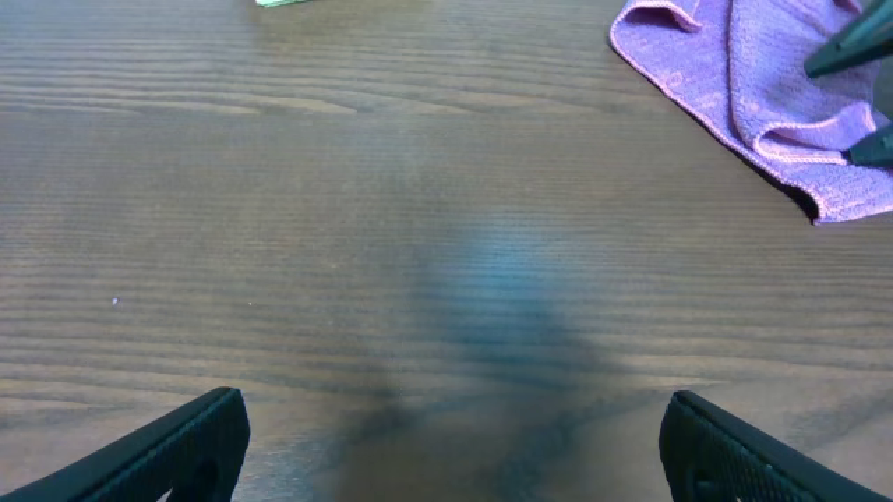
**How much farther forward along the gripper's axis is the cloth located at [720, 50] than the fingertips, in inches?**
11.3 inches

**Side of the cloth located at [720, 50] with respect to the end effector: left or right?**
right

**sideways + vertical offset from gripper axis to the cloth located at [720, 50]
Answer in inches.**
7.7 inches right, 2.4 inches up

